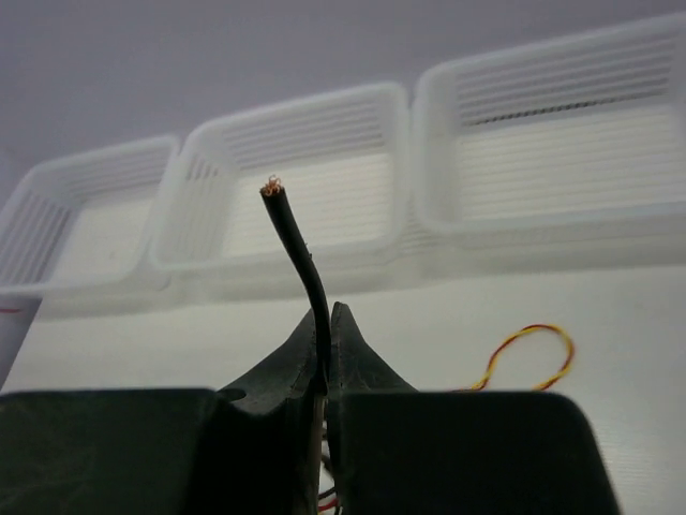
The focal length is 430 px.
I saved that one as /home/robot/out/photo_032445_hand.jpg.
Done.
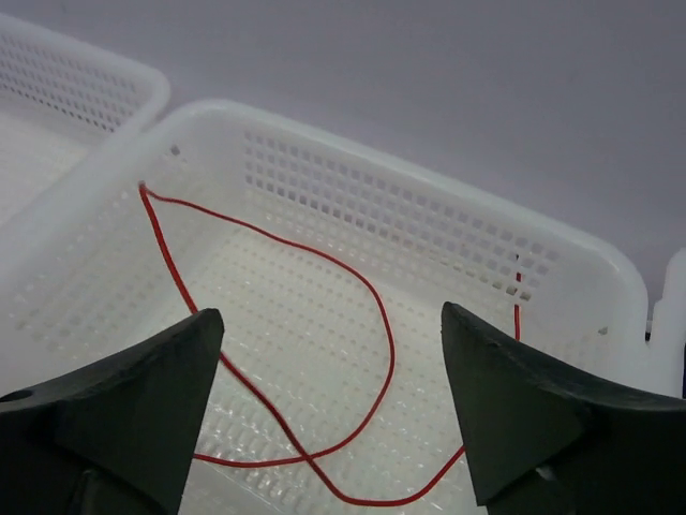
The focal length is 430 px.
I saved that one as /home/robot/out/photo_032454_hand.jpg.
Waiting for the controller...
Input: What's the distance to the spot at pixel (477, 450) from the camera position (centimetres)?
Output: About 11.2 cm
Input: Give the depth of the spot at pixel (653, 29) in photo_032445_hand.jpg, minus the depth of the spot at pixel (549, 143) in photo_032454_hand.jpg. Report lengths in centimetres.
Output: 21.4 cm
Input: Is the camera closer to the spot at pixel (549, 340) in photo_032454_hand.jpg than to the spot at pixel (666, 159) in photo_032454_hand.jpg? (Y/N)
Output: N
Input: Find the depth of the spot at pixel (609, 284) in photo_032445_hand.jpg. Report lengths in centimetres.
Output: About 45.4 cm
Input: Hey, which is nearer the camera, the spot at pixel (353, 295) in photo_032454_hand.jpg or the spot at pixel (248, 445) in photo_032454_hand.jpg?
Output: The spot at pixel (248, 445) in photo_032454_hand.jpg
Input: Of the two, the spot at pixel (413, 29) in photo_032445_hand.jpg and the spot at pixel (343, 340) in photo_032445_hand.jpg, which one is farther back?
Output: The spot at pixel (413, 29) in photo_032445_hand.jpg
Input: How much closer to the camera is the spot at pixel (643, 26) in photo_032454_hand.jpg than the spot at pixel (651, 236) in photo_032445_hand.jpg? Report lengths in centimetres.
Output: 26.9 cm
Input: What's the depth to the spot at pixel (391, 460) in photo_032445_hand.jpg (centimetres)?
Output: About 3.1 cm
